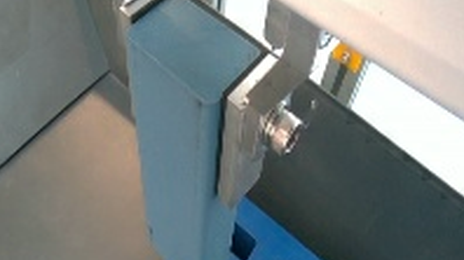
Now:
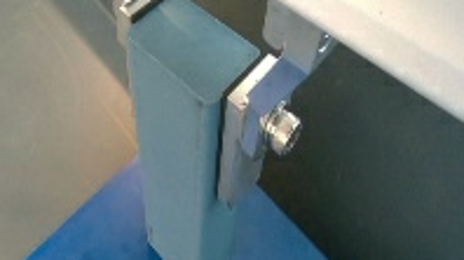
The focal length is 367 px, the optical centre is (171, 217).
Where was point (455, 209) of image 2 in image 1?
[357, 213]
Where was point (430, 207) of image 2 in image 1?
[346, 213]
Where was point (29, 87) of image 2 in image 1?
[116, 170]
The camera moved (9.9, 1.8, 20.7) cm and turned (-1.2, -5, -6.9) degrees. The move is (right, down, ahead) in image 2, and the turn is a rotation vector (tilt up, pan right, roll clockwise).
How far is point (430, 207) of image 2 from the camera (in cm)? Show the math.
Same point in image 1: (346, 213)
Lens distortion: small
Without the rotation = (346, 213) rotated by (1.2, 5, 6.9) degrees = (387, 229)
Shift in x = 387 - 430 = -43 px
Pixels from centre = 387 - 171 = 216 px
Depth = (focal length * move right - pixels from centre * move ahead) / shift = (367 * 9.9 - 216 * 20.7) / (-43) = (3633.3 - 4471.2) / (-43) = -837.9 / (-43) = 19.5 cm
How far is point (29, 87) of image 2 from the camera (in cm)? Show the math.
Same point in image 1: (116, 170)
Lens distortion: small, but non-square pixels can throw off triangulation
Depth: about 32.0 cm
